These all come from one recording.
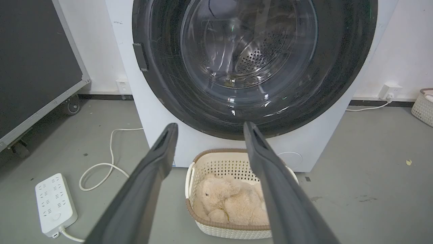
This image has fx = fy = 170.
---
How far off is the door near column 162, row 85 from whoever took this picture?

40.8 centimeters

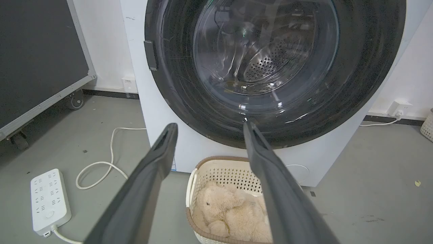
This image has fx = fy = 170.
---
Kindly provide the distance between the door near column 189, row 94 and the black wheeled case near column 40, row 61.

82.6 centimeters

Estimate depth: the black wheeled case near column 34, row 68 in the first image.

71.9 centimeters

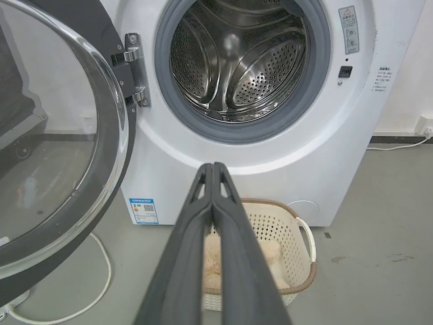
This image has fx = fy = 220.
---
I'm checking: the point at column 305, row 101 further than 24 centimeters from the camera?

yes

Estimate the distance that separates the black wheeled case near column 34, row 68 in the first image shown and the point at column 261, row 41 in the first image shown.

100.4 centimeters

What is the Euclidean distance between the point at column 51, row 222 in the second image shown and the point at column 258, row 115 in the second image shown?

69.1 centimeters

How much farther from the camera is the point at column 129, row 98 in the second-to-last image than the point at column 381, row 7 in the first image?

83.6 centimeters

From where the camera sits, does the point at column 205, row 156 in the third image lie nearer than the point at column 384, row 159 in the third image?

yes

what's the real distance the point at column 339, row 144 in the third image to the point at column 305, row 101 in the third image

13.3 centimeters

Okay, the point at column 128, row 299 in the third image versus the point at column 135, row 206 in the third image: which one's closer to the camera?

the point at column 128, row 299 in the third image

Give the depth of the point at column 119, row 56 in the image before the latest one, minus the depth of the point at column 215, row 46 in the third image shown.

26.0 centimeters

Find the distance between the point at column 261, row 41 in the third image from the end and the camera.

41.2 centimeters

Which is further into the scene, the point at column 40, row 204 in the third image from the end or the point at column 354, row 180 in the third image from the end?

the point at column 354, row 180 in the third image from the end

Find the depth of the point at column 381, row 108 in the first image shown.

102.4 centimeters

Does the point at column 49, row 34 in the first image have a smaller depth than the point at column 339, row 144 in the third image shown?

no

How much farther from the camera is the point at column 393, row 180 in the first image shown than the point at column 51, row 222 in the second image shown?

15.8 centimeters

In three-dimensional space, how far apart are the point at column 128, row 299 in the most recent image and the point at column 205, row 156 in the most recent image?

39.6 centimeters

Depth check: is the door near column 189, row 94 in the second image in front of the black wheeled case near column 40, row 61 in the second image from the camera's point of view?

yes

